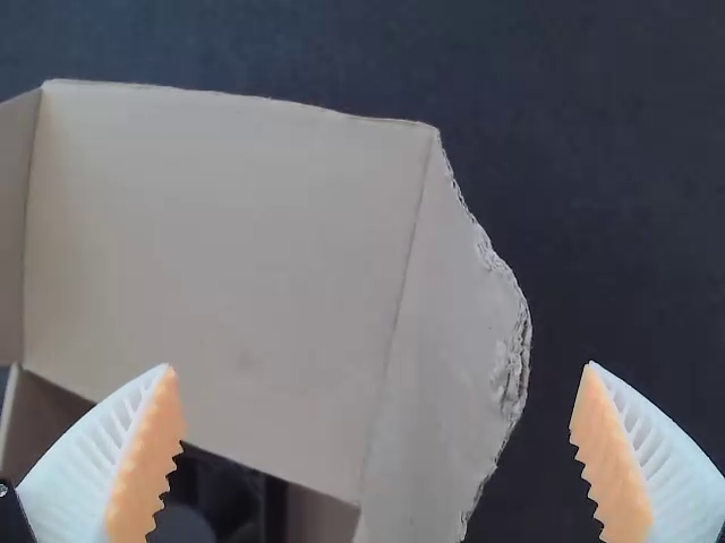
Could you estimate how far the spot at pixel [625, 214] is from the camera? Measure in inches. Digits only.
12
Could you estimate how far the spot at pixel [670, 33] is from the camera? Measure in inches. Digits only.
13
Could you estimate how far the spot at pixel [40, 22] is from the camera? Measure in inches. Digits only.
17
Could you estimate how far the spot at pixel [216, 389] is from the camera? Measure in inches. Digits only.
8
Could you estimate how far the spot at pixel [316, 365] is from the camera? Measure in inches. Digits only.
8
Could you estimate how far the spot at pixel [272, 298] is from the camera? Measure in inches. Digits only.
8
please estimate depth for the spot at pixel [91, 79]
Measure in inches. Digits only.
15
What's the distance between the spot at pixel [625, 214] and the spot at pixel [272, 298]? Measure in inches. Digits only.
8
